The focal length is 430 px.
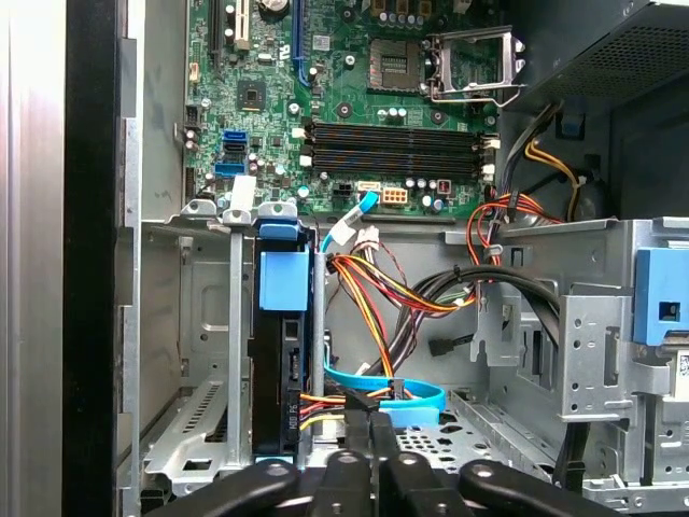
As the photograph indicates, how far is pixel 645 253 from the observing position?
197mm

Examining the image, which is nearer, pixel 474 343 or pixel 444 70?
pixel 474 343

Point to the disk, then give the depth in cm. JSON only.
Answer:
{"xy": [285, 357], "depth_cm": 19.6}

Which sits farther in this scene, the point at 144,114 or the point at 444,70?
the point at 444,70

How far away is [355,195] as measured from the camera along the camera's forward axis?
1.092 ft

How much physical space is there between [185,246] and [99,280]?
0.573ft

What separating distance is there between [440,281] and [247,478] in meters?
0.230

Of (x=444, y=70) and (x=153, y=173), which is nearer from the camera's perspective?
(x=153, y=173)

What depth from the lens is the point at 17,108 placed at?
325mm

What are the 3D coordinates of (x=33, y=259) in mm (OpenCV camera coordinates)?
(-243, -4, 329)

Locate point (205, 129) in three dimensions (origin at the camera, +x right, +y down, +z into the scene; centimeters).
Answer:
(-10.6, -10.2, 32.2)

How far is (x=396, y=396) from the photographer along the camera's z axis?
0.224m

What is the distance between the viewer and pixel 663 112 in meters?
0.314

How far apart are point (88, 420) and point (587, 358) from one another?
0.722ft

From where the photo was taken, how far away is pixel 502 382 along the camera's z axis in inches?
13.14

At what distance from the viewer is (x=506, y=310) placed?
1.004 feet

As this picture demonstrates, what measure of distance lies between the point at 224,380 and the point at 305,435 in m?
0.156

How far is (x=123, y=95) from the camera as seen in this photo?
0.556ft
